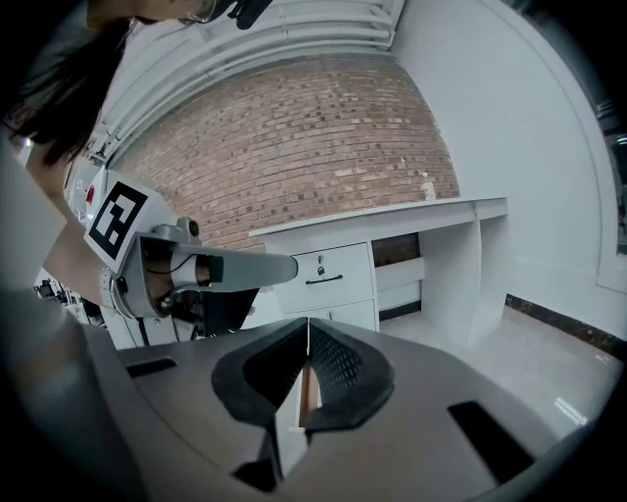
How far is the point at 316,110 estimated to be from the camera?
35.29 inches

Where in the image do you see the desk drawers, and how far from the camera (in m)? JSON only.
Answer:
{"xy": [335, 266], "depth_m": 0.450}

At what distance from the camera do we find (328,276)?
454mm

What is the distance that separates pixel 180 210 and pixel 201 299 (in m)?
1.42

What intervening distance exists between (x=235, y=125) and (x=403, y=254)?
5.438 feet

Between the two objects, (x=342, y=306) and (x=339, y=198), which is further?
(x=339, y=198)

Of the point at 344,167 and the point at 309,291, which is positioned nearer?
the point at 309,291

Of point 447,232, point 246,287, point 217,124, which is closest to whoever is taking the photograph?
point 246,287

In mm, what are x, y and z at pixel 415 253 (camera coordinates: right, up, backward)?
(773, -43, -965)

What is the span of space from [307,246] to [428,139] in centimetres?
139.2

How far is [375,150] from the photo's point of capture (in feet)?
2.99

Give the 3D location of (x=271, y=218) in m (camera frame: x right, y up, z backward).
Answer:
(-0.273, 0.203, -0.992)

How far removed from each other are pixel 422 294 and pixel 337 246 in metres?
0.91

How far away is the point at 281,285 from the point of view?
1.522 feet

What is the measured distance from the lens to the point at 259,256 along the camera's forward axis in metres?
0.12

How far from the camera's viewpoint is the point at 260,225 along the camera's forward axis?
3.282ft

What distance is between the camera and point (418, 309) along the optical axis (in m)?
0.94

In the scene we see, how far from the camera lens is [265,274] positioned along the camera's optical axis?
0.391 feet
